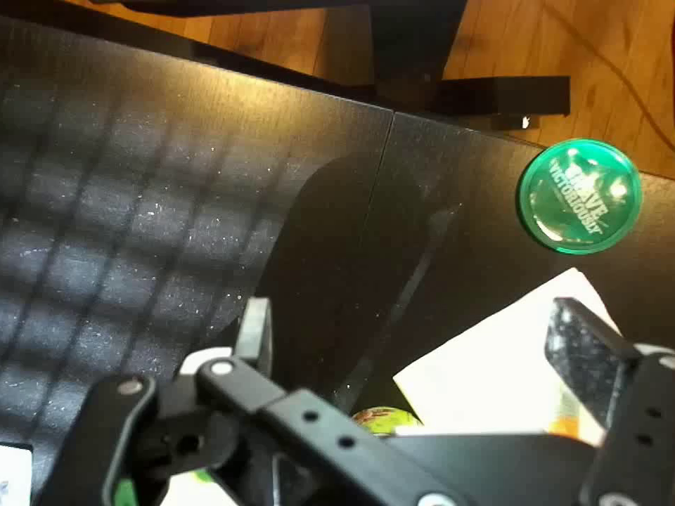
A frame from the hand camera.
viewer distance to the surface at 65,379: 45 cm
sensor-to-surface at 88,404 distance: 10 cm
distance from camera to the surface at 586,391: 14 cm
the surface at 545,158 depth value: 41 cm
camera-to-surface at 105,251 distance: 45 cm
camera range to the surface at 278,282: 43 cm
depth of the surface at 553,260: 41 cm
